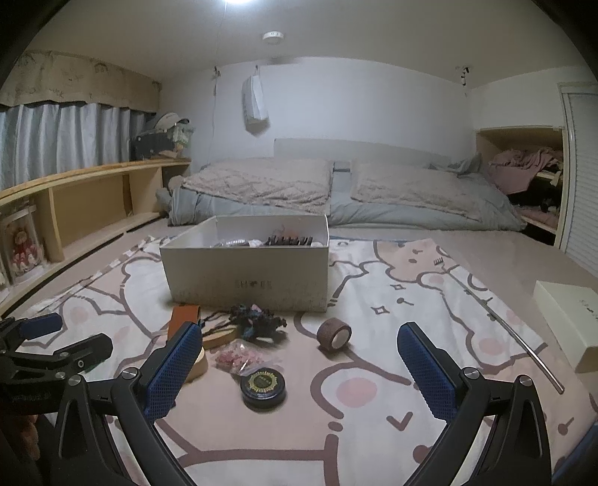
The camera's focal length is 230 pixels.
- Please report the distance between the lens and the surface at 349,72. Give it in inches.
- 40.7 in
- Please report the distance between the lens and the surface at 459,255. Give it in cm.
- 60.8 cm
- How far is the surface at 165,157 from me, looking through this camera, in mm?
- 1055 mm
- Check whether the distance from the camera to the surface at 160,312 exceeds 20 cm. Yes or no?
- yes
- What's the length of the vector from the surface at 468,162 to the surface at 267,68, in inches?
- 54.4 in
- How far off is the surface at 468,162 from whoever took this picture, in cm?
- 109.7 cm
